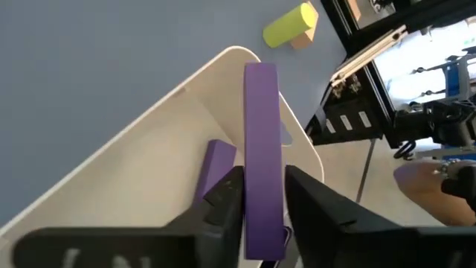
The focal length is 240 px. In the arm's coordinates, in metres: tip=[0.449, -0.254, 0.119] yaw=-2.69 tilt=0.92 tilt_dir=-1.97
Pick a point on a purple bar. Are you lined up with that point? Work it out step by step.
Purple bar: pixel (261, 135)
Spot straight below the gripper: (155, 182)
Gap right in the picture ≈ -0.015 m (measured parallel to the ground, though from here the point appears right of the landing spot)
Gap up in the picture ≈ 0.016 m
Picture right, in the arm's axes = (cos(yaw), sin(yaw)) = (cos(-2.69), sin(-2.69)) = (-0.900, -0.436)
Picture up, in the arm's axes = (-sin(yaw), cos(yaw)) = (0.436, -0.900)
Move = gap right * picture right + gap up * picture up = -0.015 * (-0.900, -0.436) + 0.016 * (0.436, -0.900) = (0.020, -0.008) m
New position = tip + move = (0.449, -0.254) + (0.020, -0.008) = (0.469, -0.262) m
Distance to move = sqrt(0.020^2 + (-0.008)^2) = 0.022 m
Lined up (within 0.02 m)? 0.022 >= 0.02, so no
